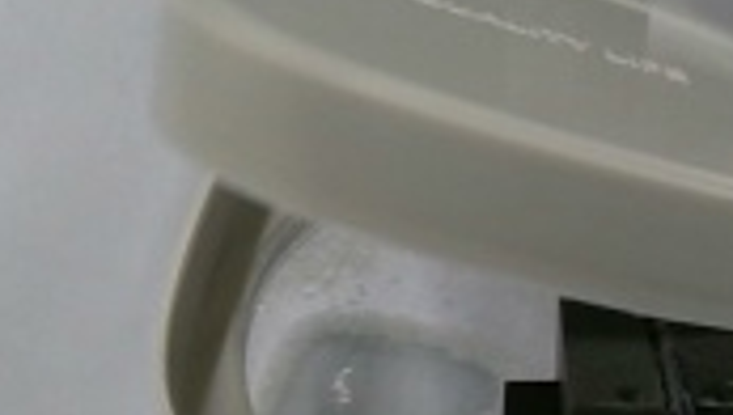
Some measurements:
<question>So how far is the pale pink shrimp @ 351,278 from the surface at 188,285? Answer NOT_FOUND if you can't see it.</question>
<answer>NOT_FOUND</answer>
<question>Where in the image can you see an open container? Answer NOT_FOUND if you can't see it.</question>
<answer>324,383</answer>
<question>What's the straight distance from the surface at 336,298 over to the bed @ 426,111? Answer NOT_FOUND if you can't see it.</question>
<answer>NOT_FOUND</answer>
